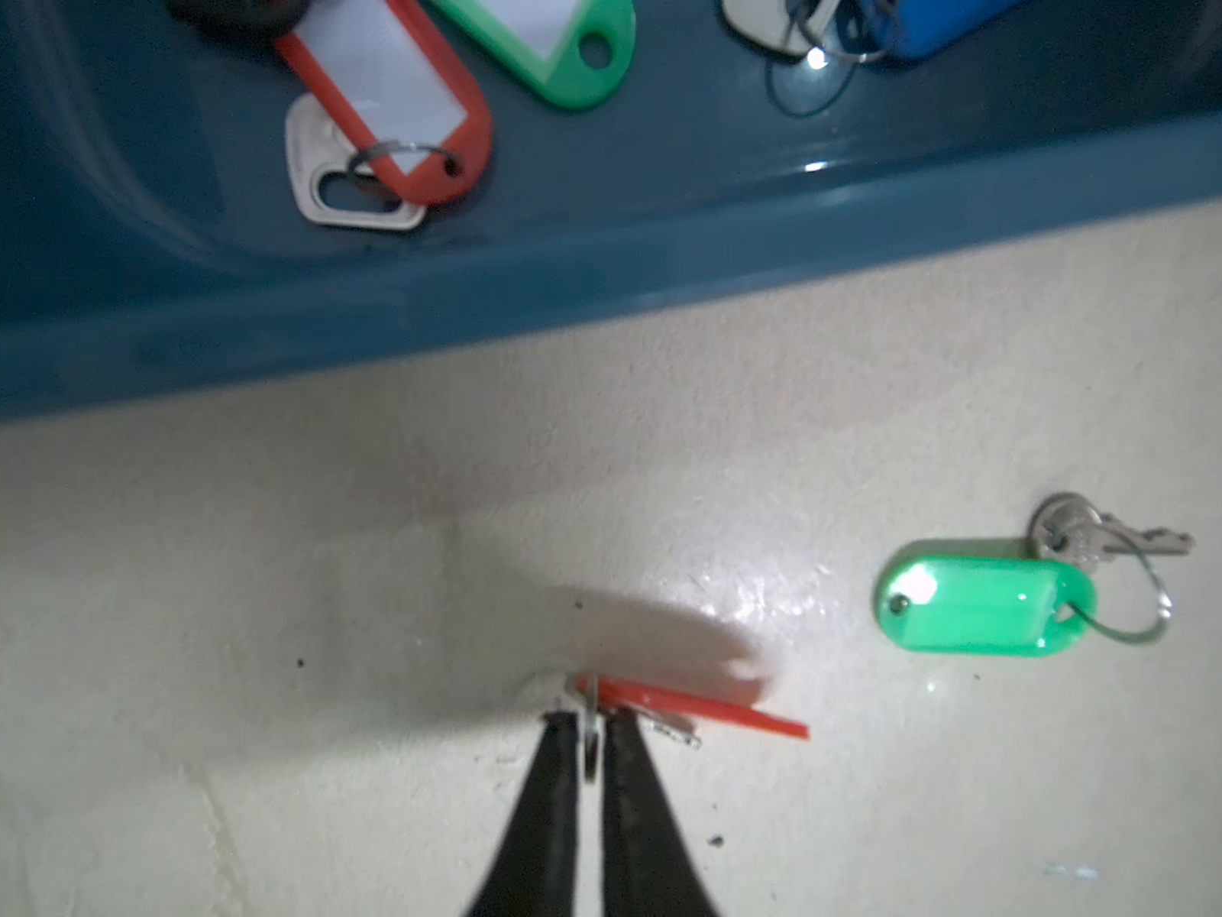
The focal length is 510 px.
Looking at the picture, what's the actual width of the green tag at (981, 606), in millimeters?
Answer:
Just about 21 mm.
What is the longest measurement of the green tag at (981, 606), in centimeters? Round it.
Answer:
It comes to about 5 cm.
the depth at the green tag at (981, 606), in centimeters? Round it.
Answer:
Its depth is about 11 cm.
